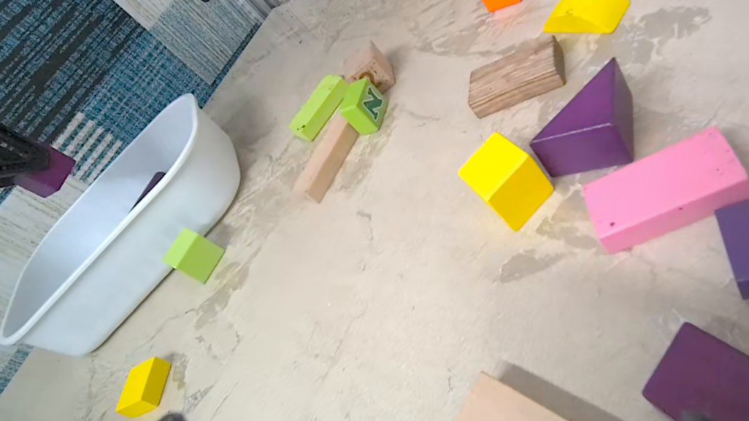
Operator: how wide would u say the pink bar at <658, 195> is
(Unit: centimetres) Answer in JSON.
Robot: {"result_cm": 3.1}
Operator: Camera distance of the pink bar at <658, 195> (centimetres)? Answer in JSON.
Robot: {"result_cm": 20.4}
